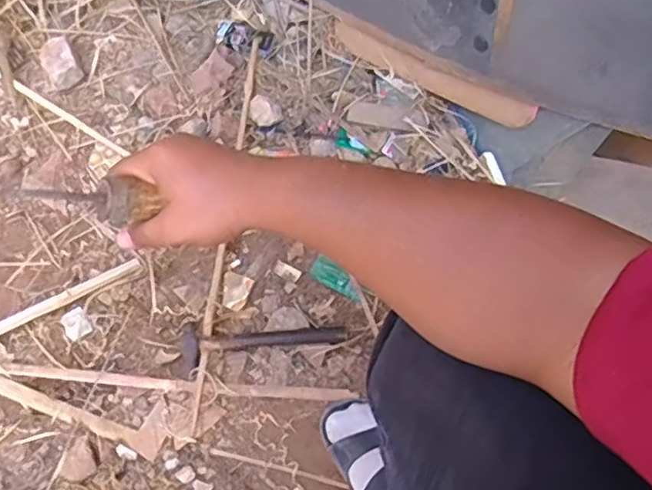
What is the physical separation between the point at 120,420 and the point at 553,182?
2.438 ft

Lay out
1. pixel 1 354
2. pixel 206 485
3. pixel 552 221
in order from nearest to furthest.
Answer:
pixel 552 221 < pixel 206 485 < pixel 1 354

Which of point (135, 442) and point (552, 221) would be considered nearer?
point (552, 221)

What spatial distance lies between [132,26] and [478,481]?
111.1 cm

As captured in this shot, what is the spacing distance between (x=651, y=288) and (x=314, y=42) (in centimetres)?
96.7

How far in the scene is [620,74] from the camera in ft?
2.75

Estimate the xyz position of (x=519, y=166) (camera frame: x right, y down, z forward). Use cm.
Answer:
(32.4, -13.2, 99.8)

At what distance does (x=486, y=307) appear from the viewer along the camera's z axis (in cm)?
35.6

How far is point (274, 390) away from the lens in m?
0.85

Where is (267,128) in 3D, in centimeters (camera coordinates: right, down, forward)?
(-10.5, -21.1, 107.9)

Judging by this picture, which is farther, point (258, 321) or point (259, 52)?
point (259, 52)

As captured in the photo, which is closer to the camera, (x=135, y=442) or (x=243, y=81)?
(x=135, y=442)

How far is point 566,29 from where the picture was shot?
2.732ft

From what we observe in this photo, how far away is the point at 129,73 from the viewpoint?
114.3 cm

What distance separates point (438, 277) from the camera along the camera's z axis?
0.36 m

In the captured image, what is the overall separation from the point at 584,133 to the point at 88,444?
829 millimetres

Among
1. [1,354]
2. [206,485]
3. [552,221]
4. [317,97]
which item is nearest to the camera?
[552,221]

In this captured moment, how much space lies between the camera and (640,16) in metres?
0.77

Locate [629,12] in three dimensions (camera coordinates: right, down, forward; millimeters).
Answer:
(402, -307, 775)

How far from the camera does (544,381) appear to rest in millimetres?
362

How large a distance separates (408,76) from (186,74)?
0.41 meters

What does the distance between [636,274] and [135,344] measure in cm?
73.2

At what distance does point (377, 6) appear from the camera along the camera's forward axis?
104.7cm
